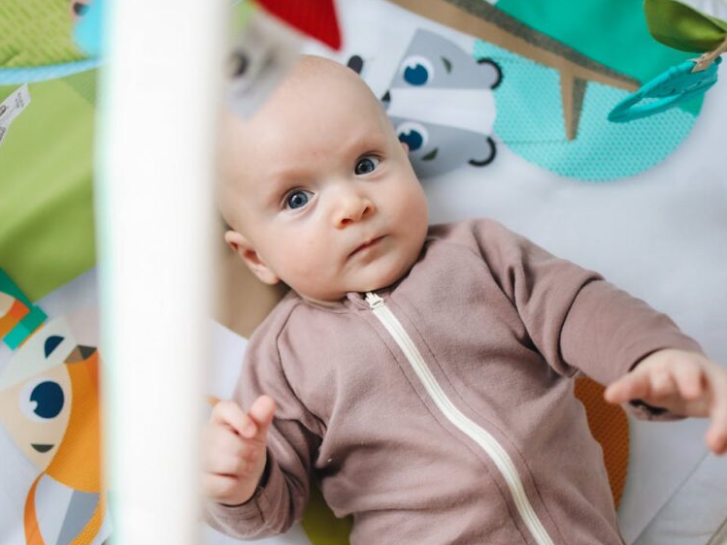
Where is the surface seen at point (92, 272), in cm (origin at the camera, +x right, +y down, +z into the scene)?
(-25, 0, 82)

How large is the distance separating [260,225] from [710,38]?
1.21 ft

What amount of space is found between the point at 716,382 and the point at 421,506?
0.83 ft

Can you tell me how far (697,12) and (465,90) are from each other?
0.24 meters

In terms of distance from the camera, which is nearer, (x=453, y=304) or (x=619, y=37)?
(x=453, y=304)

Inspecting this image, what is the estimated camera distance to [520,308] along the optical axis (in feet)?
2.31

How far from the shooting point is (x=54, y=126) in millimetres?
846

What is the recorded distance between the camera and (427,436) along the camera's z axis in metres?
0.68

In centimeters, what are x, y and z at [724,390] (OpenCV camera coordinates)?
(20, 7, 52)

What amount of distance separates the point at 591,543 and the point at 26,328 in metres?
0.51

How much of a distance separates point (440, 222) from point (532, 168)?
4.0 inches

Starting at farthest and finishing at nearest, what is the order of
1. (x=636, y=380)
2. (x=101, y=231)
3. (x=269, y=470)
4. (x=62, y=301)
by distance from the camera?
(x=62, y=301)
(x=269, y=470)
(x=636, y=380)
(x=101, y=231)

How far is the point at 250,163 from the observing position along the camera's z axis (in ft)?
2.25

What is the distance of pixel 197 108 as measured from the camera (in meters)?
0.26

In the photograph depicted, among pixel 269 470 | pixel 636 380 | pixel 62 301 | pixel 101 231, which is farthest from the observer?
pixel 62 301

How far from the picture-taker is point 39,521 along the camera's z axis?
77 centimetres

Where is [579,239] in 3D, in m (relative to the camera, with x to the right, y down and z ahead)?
(0.20, -0.03, 0.84)

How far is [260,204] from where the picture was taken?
0.69 meters

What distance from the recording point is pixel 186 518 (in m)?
0.27

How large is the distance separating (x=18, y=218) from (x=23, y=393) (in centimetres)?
16

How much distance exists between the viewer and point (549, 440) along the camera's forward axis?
27.4 inches

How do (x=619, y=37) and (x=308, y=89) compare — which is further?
(x=619, y=37)
